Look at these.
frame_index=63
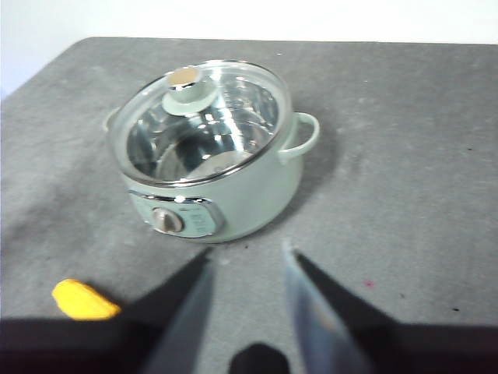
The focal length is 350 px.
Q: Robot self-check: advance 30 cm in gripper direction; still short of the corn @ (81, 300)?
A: Nope.
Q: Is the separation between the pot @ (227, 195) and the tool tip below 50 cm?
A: Yep.
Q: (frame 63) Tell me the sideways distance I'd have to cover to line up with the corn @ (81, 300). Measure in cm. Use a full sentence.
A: The TCP must translate sideways to align with the corn @ (81, 300), by 21.2 cm to the left.
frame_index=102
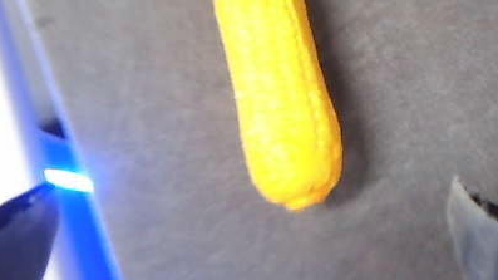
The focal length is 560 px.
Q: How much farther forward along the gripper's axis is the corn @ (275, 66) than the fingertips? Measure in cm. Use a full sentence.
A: Along where the gripper points, the separation between its tips and the corn @ (275, 66) is 10.2 cm.
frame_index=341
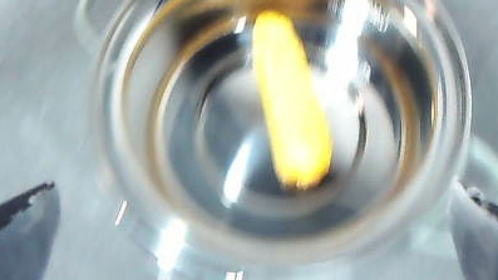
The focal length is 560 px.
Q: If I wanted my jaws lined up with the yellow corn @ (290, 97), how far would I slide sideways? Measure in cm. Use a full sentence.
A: To line the gripper up with the yellow corn @ (290, 97), it needs to move 1.8 cm to the right.
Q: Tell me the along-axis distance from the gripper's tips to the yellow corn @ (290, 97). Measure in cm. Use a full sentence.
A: The along-axis distance from the fingertips to the yellow corn @ (290, 97) works out to 24.5 cm.
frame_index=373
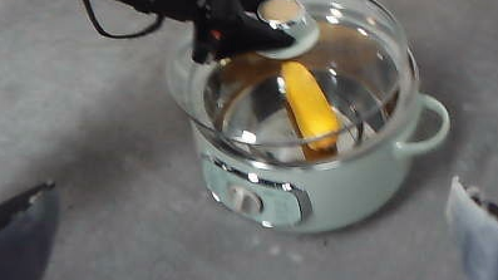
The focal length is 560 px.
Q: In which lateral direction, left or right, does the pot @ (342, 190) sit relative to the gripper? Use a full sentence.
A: To bring the tool in line with the pot @ (342, 190), nudge it right.
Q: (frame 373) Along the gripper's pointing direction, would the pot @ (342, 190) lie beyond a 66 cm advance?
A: Nope.
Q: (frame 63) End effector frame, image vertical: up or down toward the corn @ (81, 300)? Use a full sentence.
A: The gripper, to aim squarely at the corn @ (81, 300), must move in the image down.
